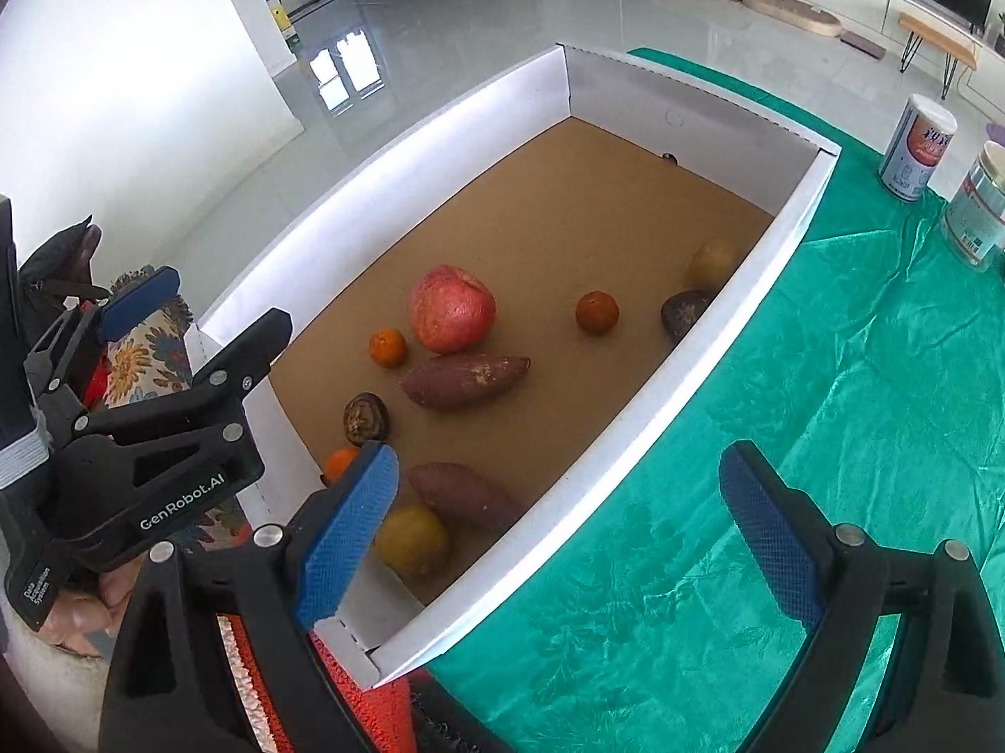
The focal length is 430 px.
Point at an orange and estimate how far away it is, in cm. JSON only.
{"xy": [384, 346], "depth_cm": 31.4}
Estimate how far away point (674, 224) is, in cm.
35.9
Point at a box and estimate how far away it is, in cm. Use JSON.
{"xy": [737, 145], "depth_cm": 32.6}
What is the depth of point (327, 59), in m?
2.09
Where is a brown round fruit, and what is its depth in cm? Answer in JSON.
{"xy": [597, 311], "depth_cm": 30.5}
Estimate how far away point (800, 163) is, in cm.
29.0
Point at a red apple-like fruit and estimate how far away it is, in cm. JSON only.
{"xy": [450, 302], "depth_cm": 28.8}
